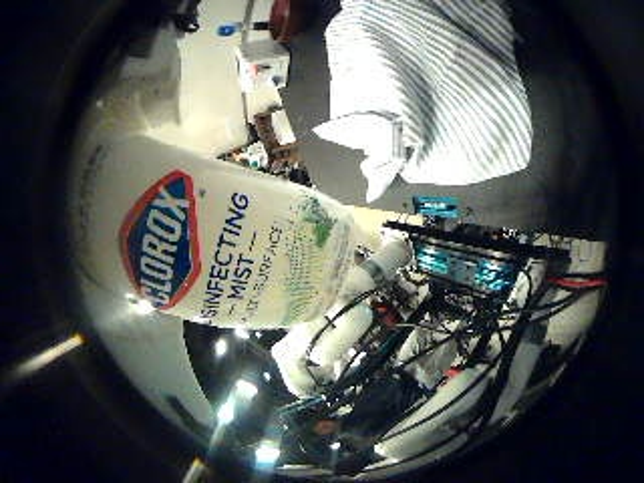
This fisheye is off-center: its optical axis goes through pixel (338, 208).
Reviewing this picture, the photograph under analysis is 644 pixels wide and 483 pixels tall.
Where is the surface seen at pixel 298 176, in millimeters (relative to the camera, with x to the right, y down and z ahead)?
(-889, -589, 3066)

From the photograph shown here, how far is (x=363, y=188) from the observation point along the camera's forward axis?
433 mm

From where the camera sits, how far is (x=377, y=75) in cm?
21.4

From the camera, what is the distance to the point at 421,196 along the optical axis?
0.280m

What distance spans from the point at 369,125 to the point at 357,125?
41 millimetres

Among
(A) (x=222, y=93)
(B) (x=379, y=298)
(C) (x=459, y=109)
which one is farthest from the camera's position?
(B) (x=379, y=298)

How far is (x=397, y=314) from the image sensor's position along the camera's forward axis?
1778 millimetres

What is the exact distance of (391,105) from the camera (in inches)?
9.29

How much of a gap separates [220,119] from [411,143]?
59.05 inches

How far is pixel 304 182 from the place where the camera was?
3.069 metres

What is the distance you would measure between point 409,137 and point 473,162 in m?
0.094

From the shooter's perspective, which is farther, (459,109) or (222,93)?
(222,93)

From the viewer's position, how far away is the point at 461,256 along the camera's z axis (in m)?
0.312

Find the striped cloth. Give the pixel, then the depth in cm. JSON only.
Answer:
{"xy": [443, 89], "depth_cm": 13.6}

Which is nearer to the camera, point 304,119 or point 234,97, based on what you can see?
point 304,119

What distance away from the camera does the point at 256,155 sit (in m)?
1.225

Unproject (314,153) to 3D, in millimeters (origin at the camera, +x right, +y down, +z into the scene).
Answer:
(-107, -204, 589)

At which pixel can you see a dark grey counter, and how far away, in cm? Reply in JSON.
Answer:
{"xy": [333, 182], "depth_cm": 56.9}

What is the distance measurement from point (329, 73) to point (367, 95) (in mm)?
156
